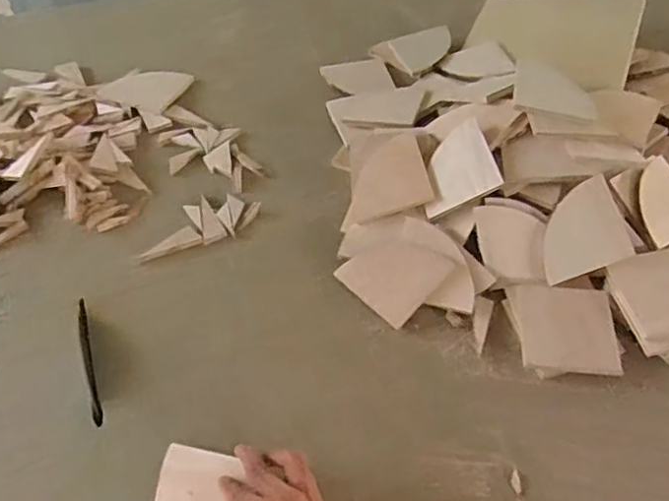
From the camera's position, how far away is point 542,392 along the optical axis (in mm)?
642

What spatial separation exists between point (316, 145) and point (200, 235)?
21.6 centimetres

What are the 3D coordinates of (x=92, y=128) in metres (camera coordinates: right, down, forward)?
(-0.330, -0.166, 0.860)

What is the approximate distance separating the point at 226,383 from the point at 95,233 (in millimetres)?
262

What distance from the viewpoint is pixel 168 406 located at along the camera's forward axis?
2.087ft

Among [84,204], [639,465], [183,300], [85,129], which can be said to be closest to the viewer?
[639,465]

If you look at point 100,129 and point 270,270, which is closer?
point 270,270

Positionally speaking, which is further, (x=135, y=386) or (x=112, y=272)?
(x=112, y=272)

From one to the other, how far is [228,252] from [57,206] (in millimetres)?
226

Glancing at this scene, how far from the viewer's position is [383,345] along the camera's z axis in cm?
67.6

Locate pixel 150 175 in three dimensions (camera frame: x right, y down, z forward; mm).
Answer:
(-239, -97, 818)

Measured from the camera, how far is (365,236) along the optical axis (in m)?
0.75

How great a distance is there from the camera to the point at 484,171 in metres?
0.72

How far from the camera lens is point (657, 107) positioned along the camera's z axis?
77.6 cm

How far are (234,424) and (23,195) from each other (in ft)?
1.31

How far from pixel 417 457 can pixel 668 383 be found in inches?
11.34

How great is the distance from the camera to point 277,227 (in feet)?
2.52

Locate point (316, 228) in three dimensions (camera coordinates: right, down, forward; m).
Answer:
(-0.022, -0.026, 0.765)

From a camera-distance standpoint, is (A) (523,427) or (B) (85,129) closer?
(A) (523,427)

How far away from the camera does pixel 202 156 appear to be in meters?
0.84

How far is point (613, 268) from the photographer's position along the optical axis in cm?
69.0

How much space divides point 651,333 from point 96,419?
0.58 metres

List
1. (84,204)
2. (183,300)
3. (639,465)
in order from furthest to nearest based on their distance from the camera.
(84,204), (183,300), (639,465)
